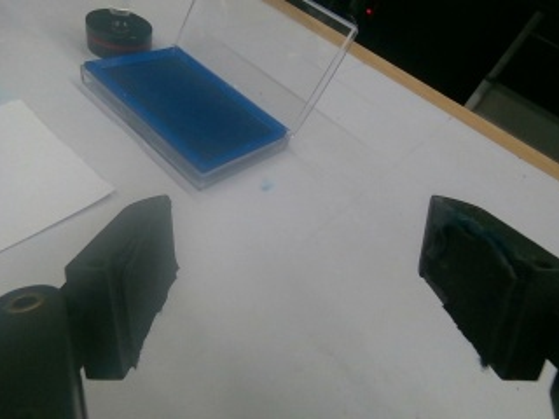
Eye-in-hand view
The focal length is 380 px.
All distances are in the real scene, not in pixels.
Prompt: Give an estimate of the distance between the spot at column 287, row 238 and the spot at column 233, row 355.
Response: 8.0 cm

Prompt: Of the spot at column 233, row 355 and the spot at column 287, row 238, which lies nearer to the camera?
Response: the spot at column 233, row 355

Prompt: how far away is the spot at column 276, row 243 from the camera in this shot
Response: 22.5 cm

